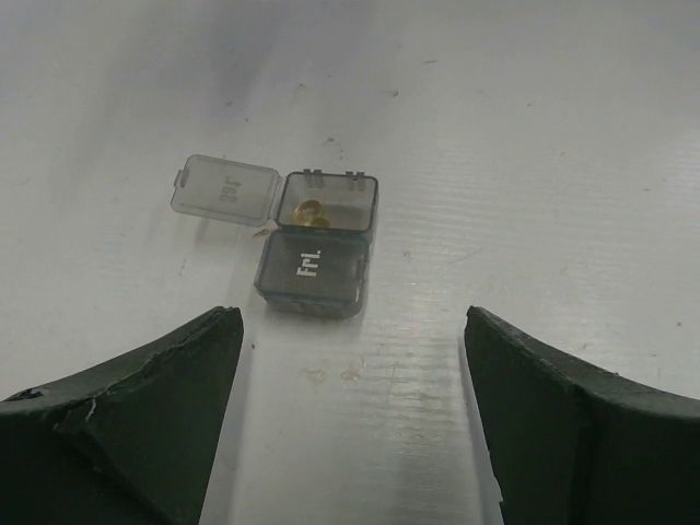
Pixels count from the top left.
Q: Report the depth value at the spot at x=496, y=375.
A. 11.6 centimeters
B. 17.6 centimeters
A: A
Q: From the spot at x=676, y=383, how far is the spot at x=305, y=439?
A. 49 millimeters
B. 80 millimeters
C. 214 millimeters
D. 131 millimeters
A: D
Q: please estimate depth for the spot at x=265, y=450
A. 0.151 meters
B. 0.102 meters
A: A
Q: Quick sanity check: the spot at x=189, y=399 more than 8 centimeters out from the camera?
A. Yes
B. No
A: A
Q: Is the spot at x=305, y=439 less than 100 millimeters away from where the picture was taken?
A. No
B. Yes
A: A
